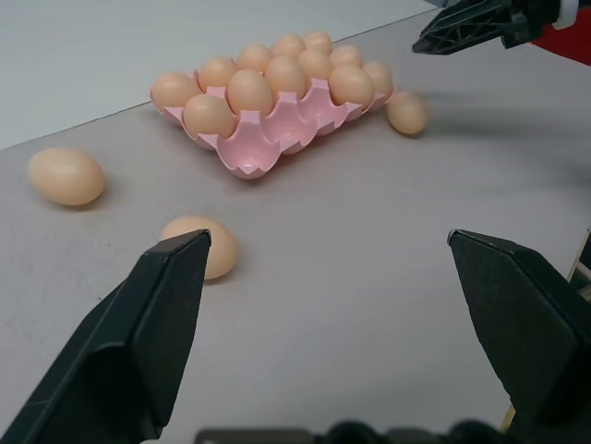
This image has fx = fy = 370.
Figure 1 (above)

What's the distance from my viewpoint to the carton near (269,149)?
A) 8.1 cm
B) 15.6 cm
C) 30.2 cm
C)

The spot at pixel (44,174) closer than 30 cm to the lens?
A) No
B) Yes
B)

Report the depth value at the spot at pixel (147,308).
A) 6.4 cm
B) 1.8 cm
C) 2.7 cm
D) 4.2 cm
A)

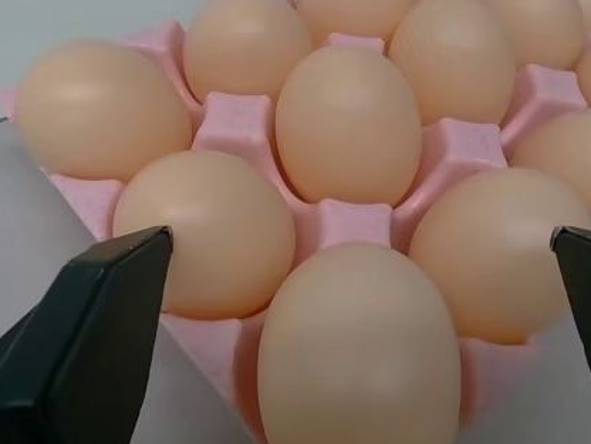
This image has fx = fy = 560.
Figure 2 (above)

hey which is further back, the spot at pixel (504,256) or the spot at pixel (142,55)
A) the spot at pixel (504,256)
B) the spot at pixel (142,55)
B)

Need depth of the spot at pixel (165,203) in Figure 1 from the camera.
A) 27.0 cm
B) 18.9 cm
A)

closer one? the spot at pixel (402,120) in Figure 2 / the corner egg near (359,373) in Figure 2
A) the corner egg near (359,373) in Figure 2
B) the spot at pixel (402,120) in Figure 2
A)

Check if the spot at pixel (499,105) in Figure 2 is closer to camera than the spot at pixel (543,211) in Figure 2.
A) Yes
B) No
B)

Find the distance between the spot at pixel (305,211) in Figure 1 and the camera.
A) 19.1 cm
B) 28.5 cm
B)

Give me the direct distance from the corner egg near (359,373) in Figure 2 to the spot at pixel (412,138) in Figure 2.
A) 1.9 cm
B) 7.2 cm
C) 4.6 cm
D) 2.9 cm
B)

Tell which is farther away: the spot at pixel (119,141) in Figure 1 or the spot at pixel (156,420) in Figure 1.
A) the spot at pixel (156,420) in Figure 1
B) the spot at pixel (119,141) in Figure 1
B)

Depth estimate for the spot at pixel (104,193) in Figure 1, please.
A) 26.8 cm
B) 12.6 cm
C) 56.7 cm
A)

